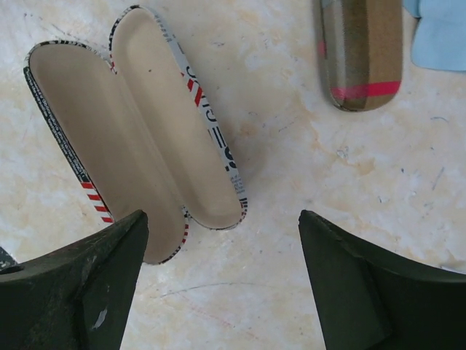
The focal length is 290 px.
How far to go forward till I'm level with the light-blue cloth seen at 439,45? Something like 0.165m.
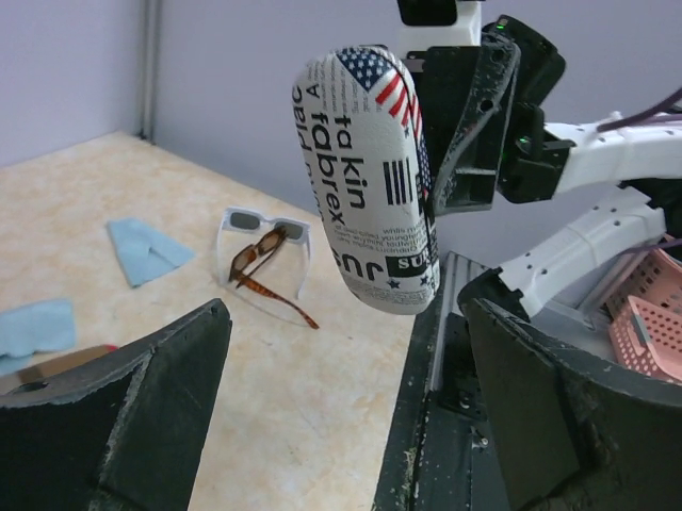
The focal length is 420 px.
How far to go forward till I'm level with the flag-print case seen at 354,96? Something like 0.088m.
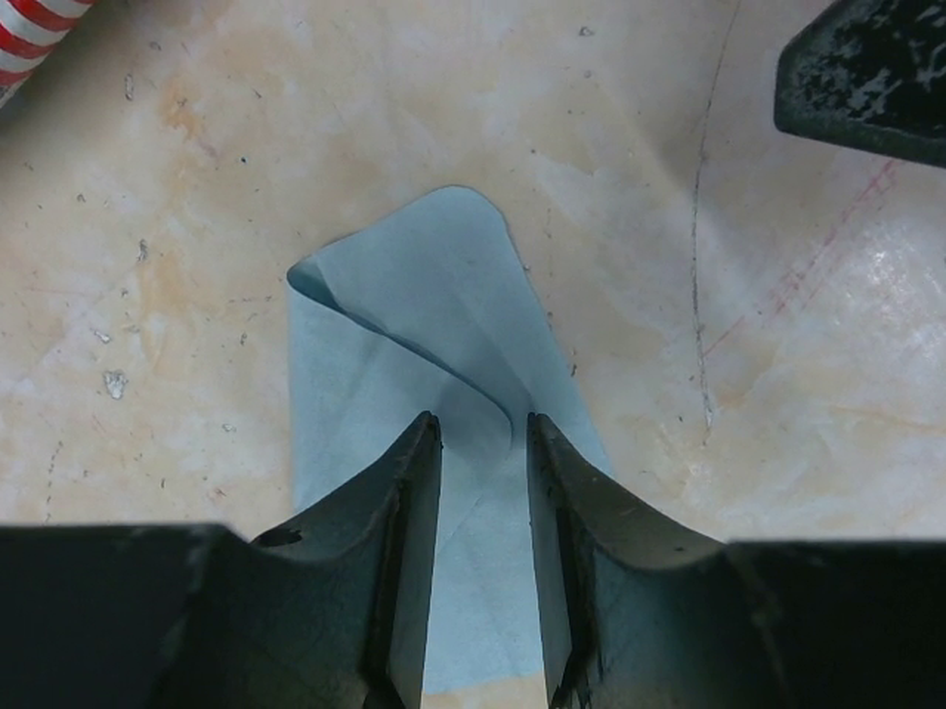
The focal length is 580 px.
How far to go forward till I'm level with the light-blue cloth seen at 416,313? Something like 0.024m.
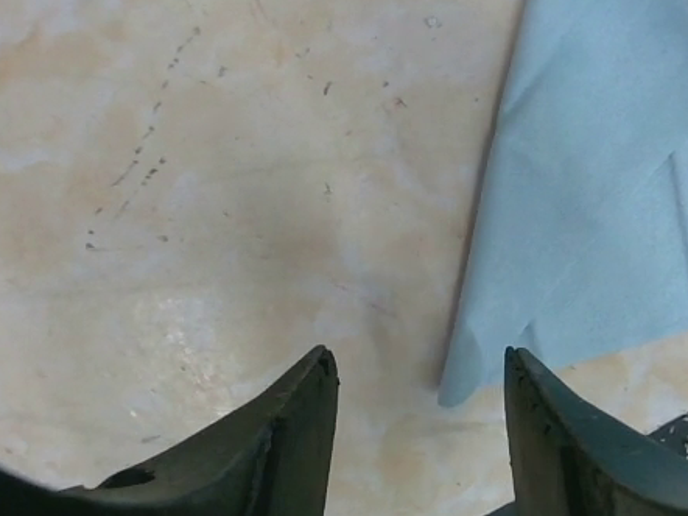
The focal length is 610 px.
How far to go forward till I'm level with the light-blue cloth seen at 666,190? Something like 0.048m.
